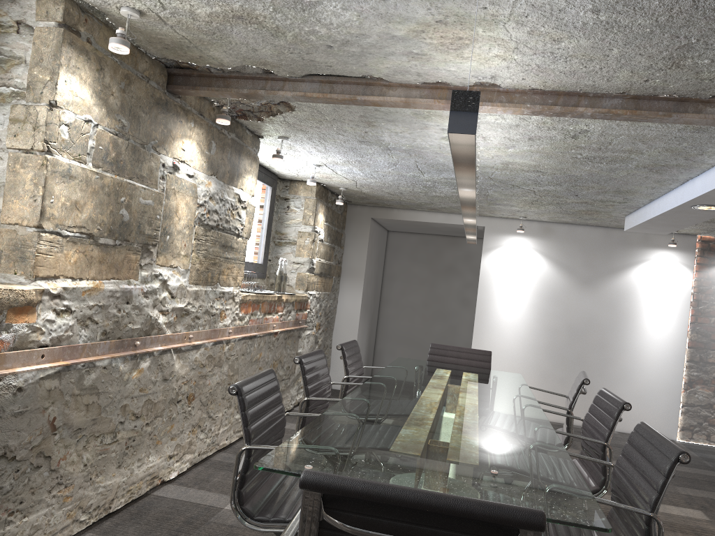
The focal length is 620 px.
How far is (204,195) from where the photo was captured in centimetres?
349

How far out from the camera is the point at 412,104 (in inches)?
111

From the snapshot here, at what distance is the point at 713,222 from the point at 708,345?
117 centimetres

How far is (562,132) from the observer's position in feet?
10.8

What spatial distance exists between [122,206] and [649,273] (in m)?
5.63

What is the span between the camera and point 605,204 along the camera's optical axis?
5.31 metres

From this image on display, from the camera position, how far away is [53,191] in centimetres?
229

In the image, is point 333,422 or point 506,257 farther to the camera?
point 506,257

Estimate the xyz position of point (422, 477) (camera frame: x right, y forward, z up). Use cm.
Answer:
(18, 171, -58)

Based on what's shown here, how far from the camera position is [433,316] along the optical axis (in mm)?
8310

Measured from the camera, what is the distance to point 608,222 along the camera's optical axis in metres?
6.34

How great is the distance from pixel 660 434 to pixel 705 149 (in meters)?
1.90

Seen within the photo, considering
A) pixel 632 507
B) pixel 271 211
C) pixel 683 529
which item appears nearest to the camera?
pixel 632 507

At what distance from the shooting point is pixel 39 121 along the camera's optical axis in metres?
2.23

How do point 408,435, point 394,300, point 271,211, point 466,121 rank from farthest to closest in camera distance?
point 394,300 > point 271,211 > point 408,435 > point 466,121

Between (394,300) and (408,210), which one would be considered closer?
(408,210)

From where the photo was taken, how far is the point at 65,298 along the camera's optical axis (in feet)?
7.95

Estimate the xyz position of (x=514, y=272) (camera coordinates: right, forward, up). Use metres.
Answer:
(1.73, 6.82, -0.05)

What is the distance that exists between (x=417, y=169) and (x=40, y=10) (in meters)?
2.94

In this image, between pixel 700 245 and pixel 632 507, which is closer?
pixel 632 507

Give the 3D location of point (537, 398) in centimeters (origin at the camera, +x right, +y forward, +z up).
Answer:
(195, 670, -141)

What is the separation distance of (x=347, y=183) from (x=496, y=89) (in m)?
3.14

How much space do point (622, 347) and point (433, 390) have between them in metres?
4.08
